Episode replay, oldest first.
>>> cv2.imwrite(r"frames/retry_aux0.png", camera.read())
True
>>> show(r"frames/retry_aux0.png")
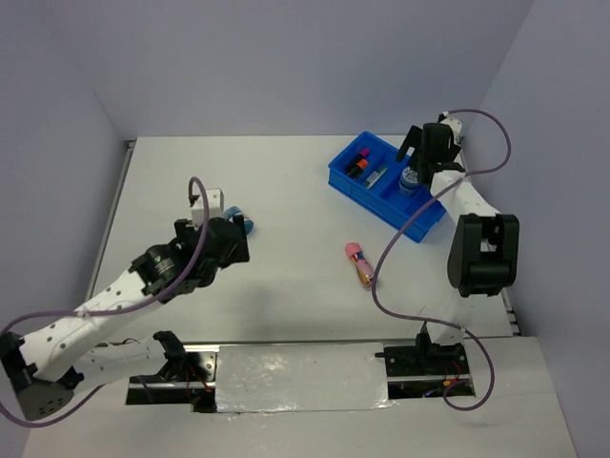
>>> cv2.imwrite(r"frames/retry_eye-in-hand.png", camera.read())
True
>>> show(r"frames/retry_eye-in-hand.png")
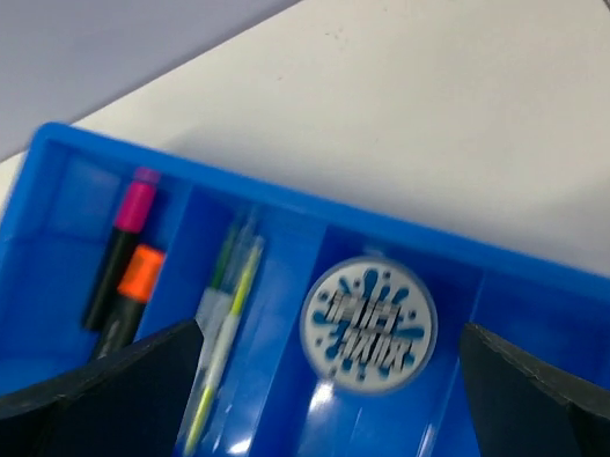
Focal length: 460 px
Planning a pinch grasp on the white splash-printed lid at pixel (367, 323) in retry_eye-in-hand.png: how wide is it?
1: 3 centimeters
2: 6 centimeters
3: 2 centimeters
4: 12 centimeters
2
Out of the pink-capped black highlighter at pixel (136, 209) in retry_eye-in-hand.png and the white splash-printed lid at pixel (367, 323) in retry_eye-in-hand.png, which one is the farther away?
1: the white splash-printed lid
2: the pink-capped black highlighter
2
